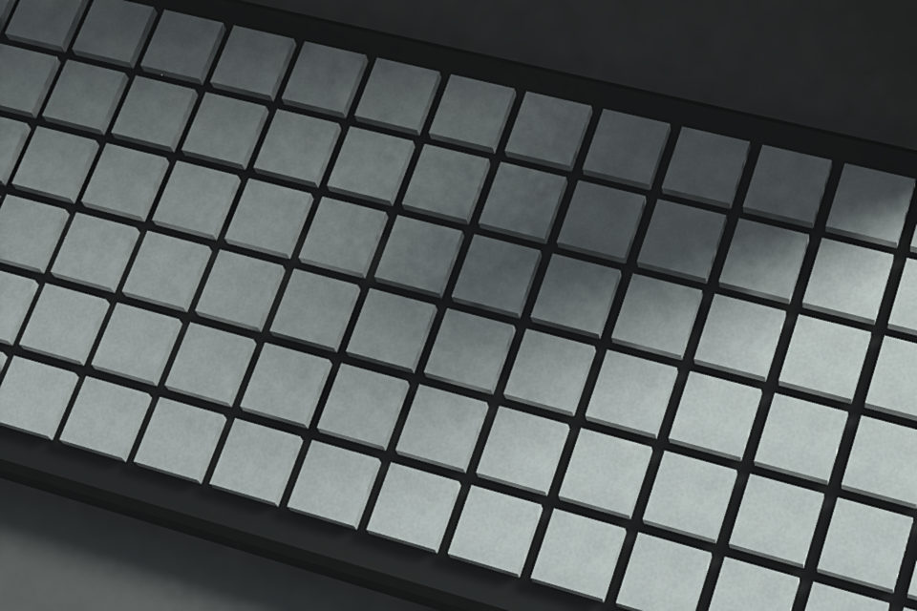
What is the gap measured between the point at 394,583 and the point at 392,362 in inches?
1.97

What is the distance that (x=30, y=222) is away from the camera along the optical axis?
500 mm

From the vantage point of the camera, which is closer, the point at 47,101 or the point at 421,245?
the point at 421,245

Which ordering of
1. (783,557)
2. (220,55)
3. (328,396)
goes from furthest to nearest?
(220,55) > (328,396) > (783,557)

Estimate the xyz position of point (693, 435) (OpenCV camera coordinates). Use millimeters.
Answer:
(51, 28, 451)

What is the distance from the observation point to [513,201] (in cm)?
48.0

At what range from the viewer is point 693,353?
462 mm

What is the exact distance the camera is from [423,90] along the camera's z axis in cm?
49.6

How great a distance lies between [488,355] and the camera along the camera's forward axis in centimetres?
46.6

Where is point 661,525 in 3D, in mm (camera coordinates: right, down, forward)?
(43, 47, 445)

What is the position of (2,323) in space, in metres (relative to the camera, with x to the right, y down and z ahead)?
(-0.107, 0.004, 0.491)

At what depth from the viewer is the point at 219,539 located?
0.471 meters

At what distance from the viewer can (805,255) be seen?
46.6 centimetres

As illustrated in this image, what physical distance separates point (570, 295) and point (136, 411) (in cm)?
10.2

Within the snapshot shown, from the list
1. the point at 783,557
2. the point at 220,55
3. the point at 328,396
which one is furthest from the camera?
the point at 220,55

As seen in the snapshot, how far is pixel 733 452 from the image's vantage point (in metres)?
0.448

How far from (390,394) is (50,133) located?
11.2 centimetres

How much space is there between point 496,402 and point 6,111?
0.485 feet

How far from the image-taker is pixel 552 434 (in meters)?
0.457

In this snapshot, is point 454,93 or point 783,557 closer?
point 783,557

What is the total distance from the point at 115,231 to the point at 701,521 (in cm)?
15.6

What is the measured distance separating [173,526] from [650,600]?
0.112 m

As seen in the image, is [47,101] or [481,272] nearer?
[481,272]
